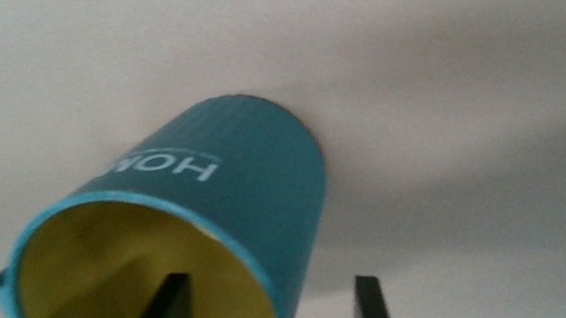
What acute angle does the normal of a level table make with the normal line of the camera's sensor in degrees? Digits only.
27
